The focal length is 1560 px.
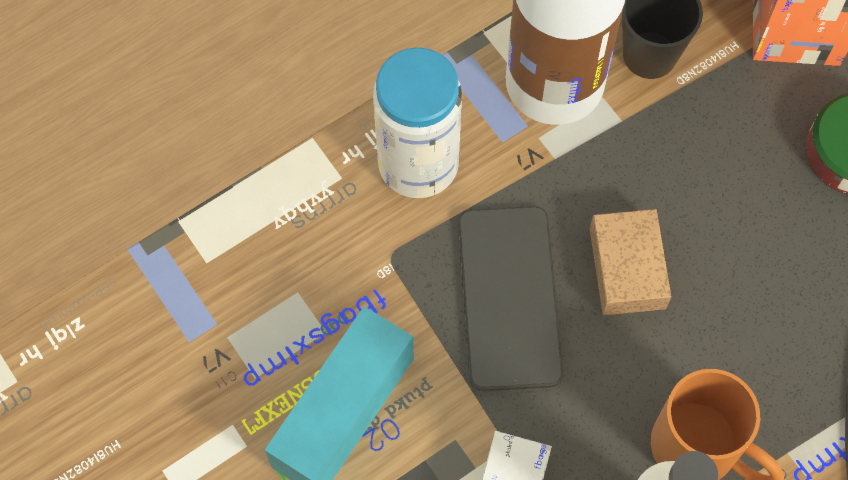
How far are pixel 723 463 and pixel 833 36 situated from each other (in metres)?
0.398

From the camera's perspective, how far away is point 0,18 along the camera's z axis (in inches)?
84.42

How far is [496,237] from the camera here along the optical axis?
1318 millimetres

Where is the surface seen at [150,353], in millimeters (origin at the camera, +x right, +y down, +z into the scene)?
(-226, 94, 1291)

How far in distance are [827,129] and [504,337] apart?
0.329m

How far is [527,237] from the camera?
1318mm

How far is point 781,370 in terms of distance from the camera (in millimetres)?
1283

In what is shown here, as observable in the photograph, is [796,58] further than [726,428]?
Yes

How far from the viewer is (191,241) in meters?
1.327

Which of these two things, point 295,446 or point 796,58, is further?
point 796,58

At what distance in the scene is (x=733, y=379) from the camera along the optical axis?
3.891 ft

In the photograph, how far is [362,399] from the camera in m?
1.213

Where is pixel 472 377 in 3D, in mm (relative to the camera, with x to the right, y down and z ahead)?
(40, 112, 1273)

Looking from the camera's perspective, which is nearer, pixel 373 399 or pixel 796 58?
pixel 373 399

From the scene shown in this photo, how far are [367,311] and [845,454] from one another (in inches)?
15.80

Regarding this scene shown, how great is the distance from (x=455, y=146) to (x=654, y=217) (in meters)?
0.177

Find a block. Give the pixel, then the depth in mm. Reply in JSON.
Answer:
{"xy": [342, 399], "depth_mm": 1213}

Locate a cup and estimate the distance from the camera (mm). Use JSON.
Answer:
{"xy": [659, 29], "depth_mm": 1389}

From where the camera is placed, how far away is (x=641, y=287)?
1.276 metres
